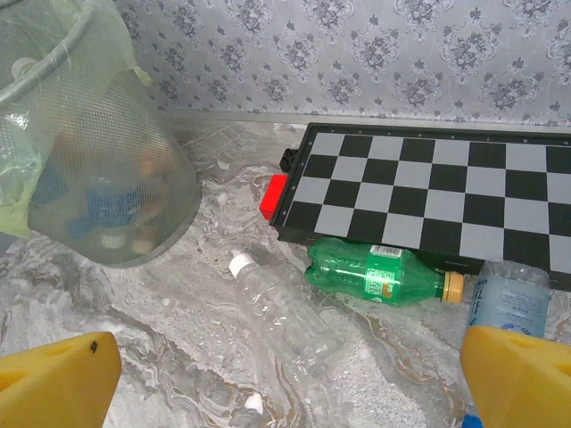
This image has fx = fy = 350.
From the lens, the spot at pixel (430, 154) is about 43.4 cm away.
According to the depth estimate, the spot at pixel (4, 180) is 31.0 cm from the camera.
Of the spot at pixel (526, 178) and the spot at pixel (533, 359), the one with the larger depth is the spot at pixel (526, 178).
